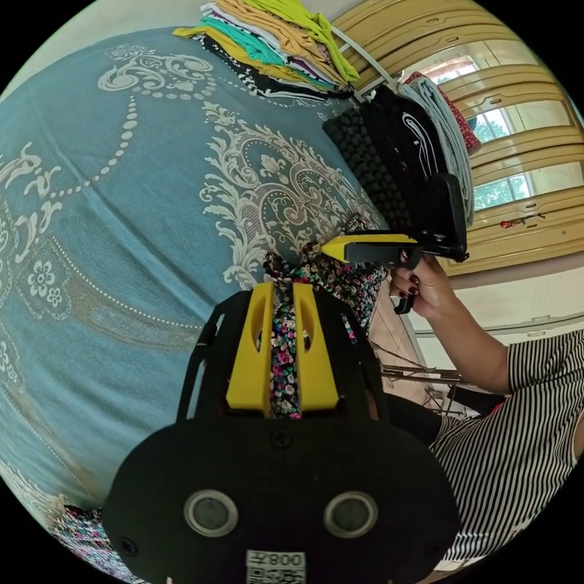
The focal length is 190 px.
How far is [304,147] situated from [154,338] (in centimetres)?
47.9

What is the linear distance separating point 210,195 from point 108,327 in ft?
0.716

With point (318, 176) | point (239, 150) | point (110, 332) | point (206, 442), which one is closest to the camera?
point (206, 442)

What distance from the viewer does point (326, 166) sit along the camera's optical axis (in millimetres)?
423

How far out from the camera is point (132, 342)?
168 mm

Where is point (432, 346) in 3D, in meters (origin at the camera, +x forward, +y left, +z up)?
(2.118, -1.853, -0.712)

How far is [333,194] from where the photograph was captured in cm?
41.5

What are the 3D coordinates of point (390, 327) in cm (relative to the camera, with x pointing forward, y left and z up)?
(188.5, -103.8, -37.0)

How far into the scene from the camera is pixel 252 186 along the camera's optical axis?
11.27 inches

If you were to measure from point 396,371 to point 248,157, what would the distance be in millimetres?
1915

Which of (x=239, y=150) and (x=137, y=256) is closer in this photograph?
(x=137, y=256)

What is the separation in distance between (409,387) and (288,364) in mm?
2964

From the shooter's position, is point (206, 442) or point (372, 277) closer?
point (206, 442)

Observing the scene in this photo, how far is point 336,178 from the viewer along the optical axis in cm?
44.0

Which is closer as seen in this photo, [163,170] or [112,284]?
[112,284]

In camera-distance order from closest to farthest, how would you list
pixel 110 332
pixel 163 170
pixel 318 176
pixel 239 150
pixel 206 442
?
pixel 206 442 → pixel 110 332 → pixel 163 170 → pixel 239 150 → pixel 318 176

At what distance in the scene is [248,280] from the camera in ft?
0.871

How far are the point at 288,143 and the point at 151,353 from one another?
460 millimetres

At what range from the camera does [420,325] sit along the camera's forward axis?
199.1cm

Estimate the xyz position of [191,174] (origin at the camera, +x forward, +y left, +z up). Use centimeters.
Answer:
(22.6, 14.3, 17.0)

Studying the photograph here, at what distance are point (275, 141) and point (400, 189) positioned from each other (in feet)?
1.283

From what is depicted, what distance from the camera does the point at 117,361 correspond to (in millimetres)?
153

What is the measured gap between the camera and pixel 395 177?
0.465m
